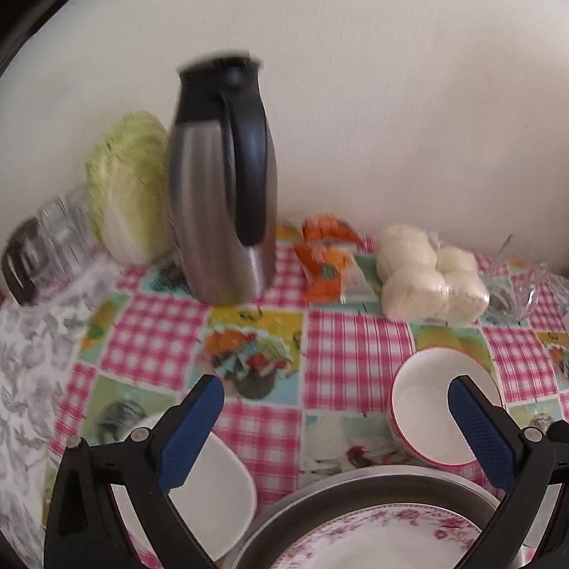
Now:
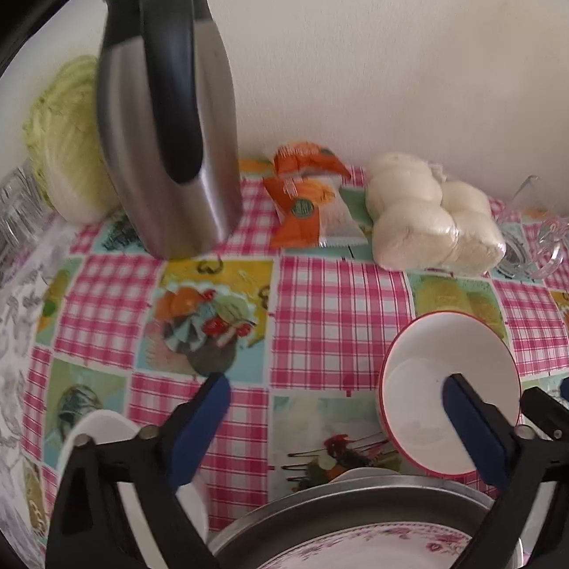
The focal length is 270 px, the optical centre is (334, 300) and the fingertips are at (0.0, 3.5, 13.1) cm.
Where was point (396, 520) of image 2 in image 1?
[406, 501]
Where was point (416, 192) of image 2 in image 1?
[416, 258]
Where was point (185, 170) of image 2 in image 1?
[251, 236]
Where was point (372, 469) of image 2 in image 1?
[384, 466]
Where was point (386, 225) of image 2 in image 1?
[393, 285]
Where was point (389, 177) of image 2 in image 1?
[394, 247]
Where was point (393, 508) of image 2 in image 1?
[403, 495]
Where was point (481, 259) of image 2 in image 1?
[469, 309]
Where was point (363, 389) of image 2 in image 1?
[376, 411]
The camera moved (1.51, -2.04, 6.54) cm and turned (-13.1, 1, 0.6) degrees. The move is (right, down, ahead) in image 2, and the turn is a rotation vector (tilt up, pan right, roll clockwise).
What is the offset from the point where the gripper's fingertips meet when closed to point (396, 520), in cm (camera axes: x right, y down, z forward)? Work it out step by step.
Same point in image 1: (406, 501)
Lens distortion: too large to triangulate
Depth by eye ≈ 11.8 cm
Right of the camera ≈ 3.7 cm
Down from the camera ≈ 13.1 cm
From the fingertips = (right, down, depth) − fingertips = (3.7, 13.1, 11.8) − (0.0, 3.5, 13.1) = (3.7, 9.6, -1.3) cm
Is that point where the fingertips would close? no
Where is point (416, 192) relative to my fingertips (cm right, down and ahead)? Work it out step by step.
Same point in image 1: (416, 258)
Lens distortion: too large to triangulate
Depth by eye ≈ 22.8 cm
Right of the camera ≈ 7.6 cm
Down from the camera ≈ -10.1 cm
From the fingertips = (right, down, depth) − fingertips = (7.6, -10.1, 22.8) − (0.0, 3.5, 13.1) = (7.6, -13.6, 9.7) cm
Is that point where the fingertips would close? no
